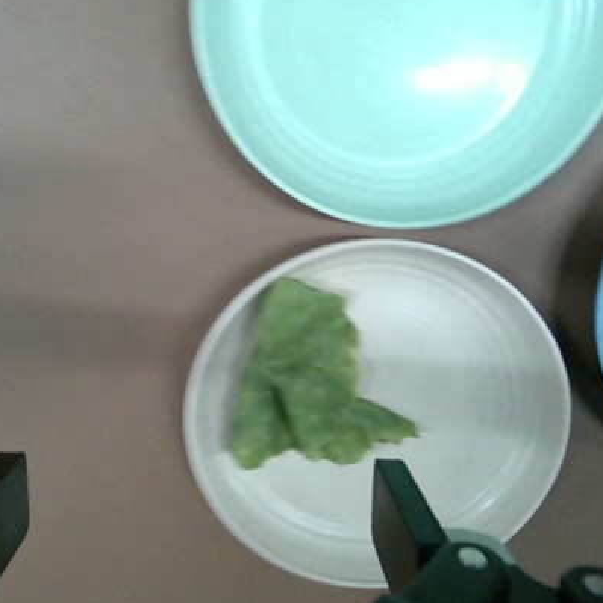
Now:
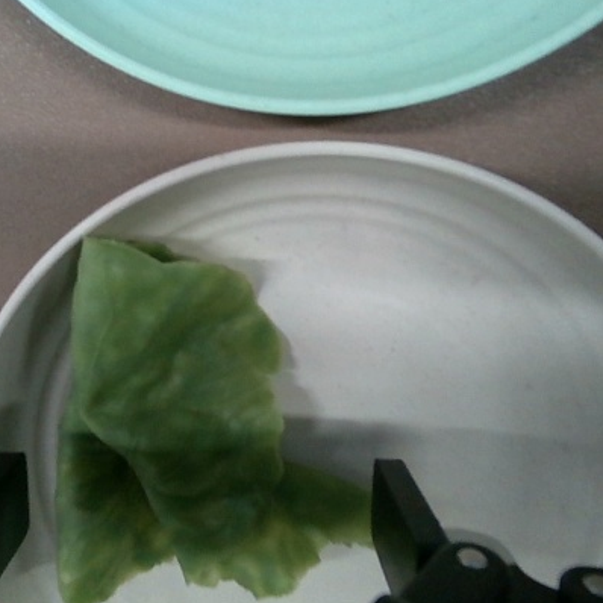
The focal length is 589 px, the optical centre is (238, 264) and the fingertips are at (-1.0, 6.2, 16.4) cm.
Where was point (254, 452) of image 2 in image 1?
[342, 389]
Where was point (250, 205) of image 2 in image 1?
[348, 263]
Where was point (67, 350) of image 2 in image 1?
[255, 332]
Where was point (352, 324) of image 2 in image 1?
[394, 324]
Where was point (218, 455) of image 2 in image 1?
[325, 390]
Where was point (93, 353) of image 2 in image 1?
[271, 335]
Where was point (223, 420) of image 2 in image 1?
[328, 371]
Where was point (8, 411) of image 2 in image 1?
[219, 362]
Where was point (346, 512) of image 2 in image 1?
[386, 423]
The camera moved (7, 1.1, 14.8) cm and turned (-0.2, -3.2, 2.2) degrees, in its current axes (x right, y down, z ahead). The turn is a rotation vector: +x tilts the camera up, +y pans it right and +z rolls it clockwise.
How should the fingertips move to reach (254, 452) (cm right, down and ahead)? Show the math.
Match in image 1: (342, 389)
Lens distortion: small
With the camera's turn undone = (342, 389) rotated by (0.2, 3.2, -2.2) degrees = (381, 384)
Shift in x = 381 - 254 = 127 px
Pixels from centre = 381 - 238 = 143 px
Depth = (focal length × move right - pixels from centre × move ahead) / shift = (589 × 7 - 143 × 14.8) / 127 = (4123 - 2116.4) / 127 = 2006.6 / 127 = 15.8 cm
Right of the camera = (x - centre x) × depth / focal length = (254 - 238) × 15.8 / 589 = 0.4 cm
Down from the camera = (y - centre y) × depth / focal length = (452 - 264) × 15.8 / 589 = 5.0 cm
Offset = (right, down, depth) - fingertips = (0.4, 5.0, 15.8) - (-1.0, 6.2, 16.4) = (1.4, -1.2, -0.6) cm
Would the fingertips close on that exact spot? maybe
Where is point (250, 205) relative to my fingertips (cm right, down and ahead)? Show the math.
Match in image 1: (348, 263)
Lens distortion: small
With the camera's turn undone = (348, 263) rotated by (0.2, 3.2, -2.2) degrees = (382, 256)
Shift in x = 382 - 250 = 132 px
Pixels from centre = 382 - 238 = 144 px
Depth = (focal length × move right - pixels from centre × move ahead) / shift = (589 × 7 - 144 × 14.8) / 132 = (4123 - 2131.2) / 132 = 1991.8 / 132 = 15.1 cm
Right of the camera = (x - centre x) × depth / focal length = (250 - 238) × 15.1 / 589 = 0.3 cm
Down from the camera = (y - centre y) × depth / focal length = (205 - 264) × 15.1 / 589 = -1.5 cm
Offset = (right, down, depth) - fingertips = (0.3, -1.5, 15.1) - (-1.0, 6.2, 16.4) = (1.3, -7.7, -1.3) cm
Would the fingertips close on that exact spot? no
